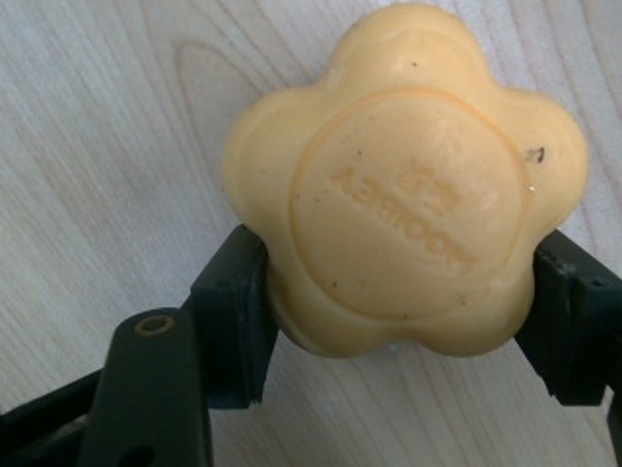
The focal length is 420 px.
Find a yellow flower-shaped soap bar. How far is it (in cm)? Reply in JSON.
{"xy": [405, 168], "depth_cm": 6.8}
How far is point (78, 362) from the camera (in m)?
0.112
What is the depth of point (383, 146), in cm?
6.7
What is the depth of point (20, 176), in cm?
10.1
